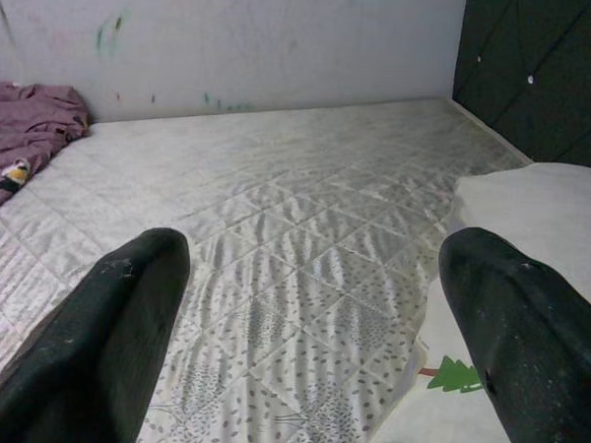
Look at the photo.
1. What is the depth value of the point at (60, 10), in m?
I'd estimate 1.188 m.
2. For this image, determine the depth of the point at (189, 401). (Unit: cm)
Roughly 46.2 cm from the viewpoint.
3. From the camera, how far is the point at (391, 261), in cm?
About 65.7 cm from the camera.
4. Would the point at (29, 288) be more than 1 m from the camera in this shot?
no
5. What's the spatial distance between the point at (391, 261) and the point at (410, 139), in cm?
They're about 51.7 cm apart.
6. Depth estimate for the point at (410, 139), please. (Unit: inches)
Roughly 41.9 in.
